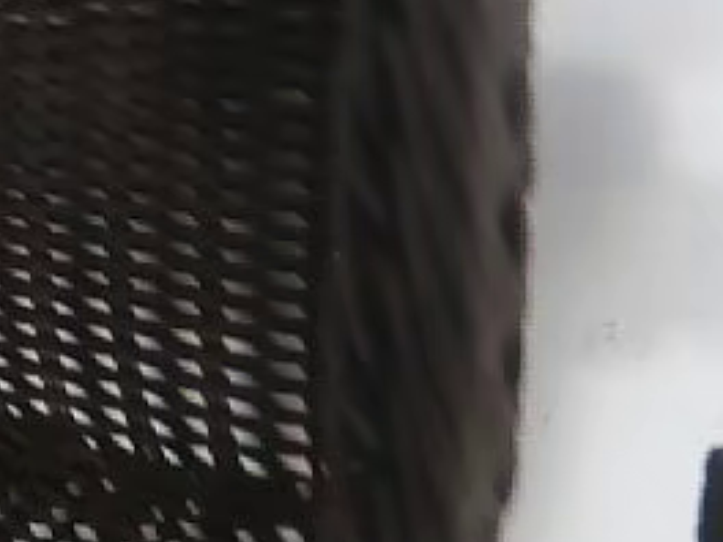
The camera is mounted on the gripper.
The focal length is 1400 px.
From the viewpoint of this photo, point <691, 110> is 0.315m away.
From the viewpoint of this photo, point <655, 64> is 0.319m away.
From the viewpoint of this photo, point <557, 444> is 0.321m away.
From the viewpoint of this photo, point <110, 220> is 0.324m away.
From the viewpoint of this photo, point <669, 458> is 0.312m away.
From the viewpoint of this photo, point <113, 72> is 0.325m away.
